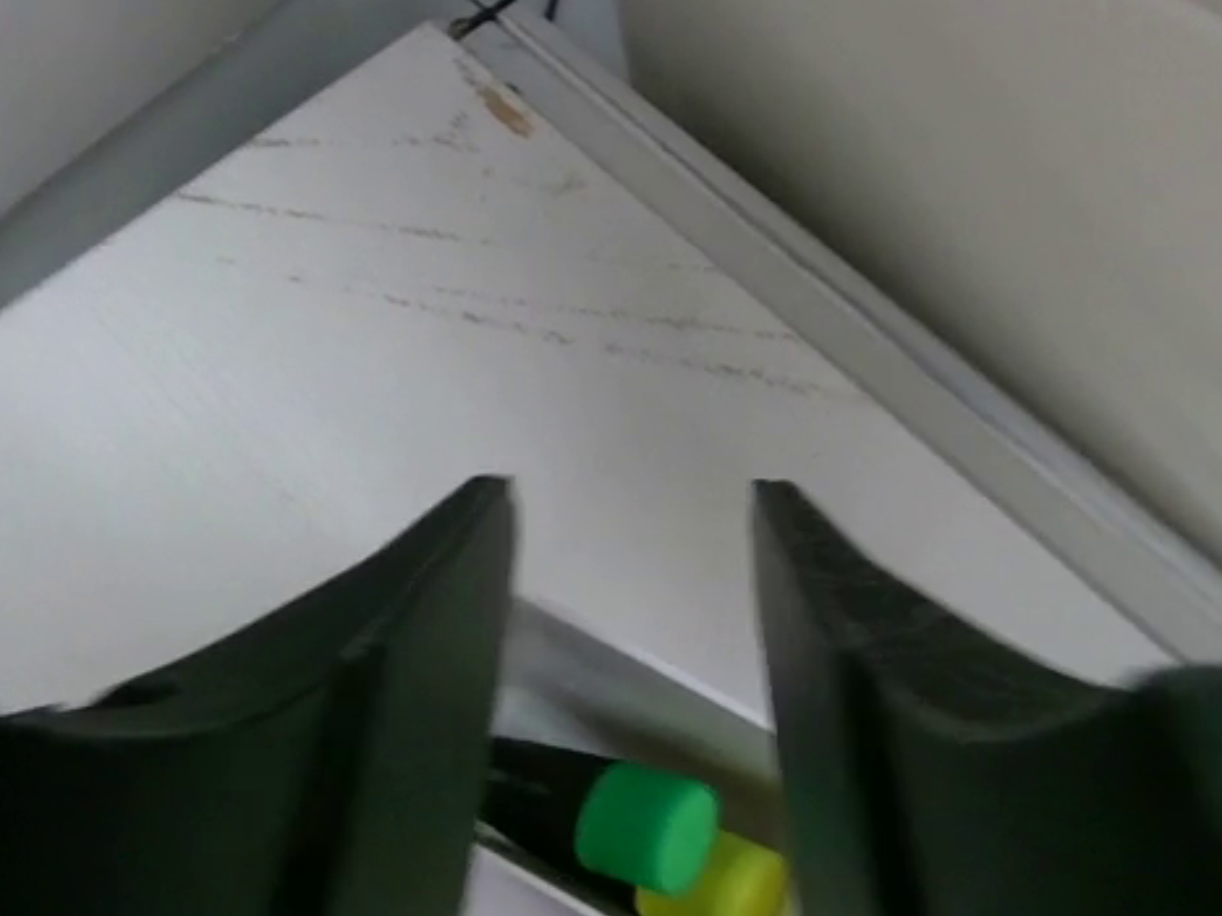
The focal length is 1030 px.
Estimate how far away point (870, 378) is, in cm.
40.4
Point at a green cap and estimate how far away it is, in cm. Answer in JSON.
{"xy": [647, 823], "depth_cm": 23.6}
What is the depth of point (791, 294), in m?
0.415
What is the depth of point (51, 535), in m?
0.336
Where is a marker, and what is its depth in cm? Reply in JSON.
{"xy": [590, 815], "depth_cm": 24.5}
